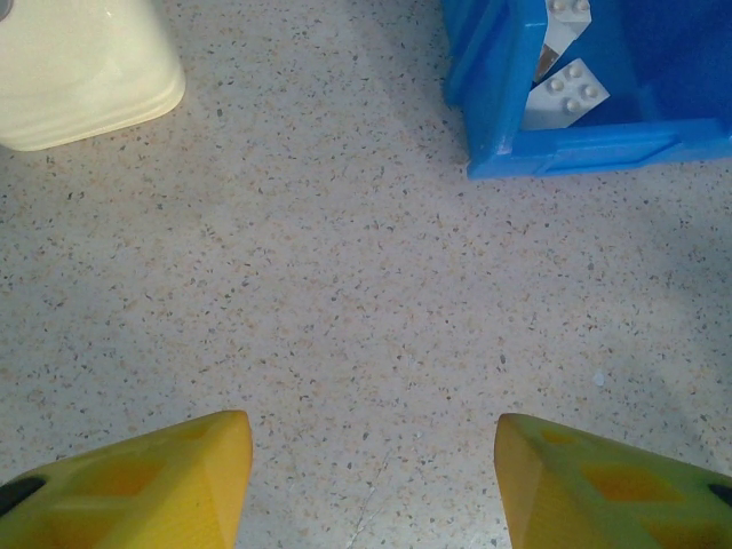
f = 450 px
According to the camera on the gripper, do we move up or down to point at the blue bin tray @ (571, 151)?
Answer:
Up
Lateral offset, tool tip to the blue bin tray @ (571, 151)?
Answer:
Right: 107 millimetres
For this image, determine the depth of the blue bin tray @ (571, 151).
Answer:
240 millimetres
